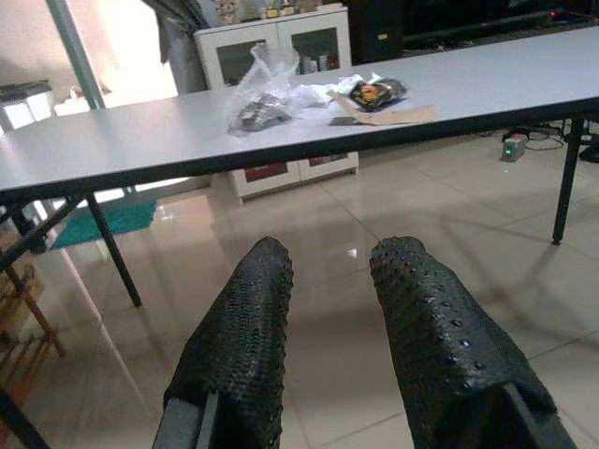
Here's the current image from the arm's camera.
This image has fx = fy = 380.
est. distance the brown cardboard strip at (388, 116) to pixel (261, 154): 17.8cm.
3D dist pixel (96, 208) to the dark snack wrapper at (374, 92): 90.2cm.
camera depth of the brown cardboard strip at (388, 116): 49.7cm.
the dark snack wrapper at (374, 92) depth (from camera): 54.7cm.
